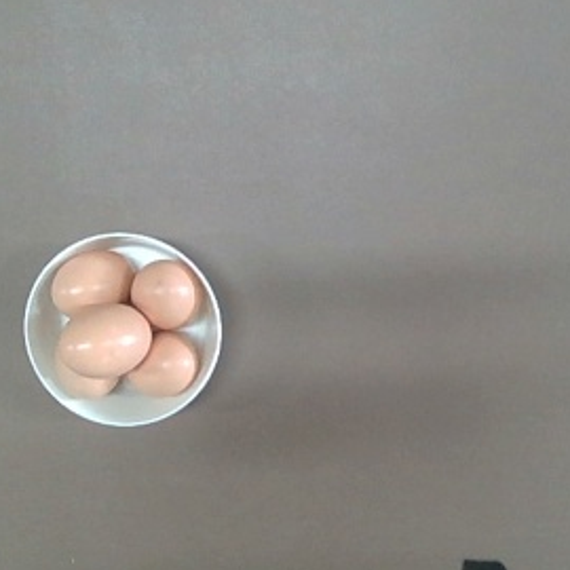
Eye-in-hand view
### Judging by true size rather than image size, which is smaller: the bowl at pixel column 121, row 406 or the egg at pixel column 106, row 336?
The egg.

### What 3D move in camera directions (left/right, up/down, forward/back) takes the egg at pixel column 106, row 336 to the position of the bowl at pixel column 121, row 406? (Unit: mm)
1 mm to the right; 46 mm down; 37 mm forward.

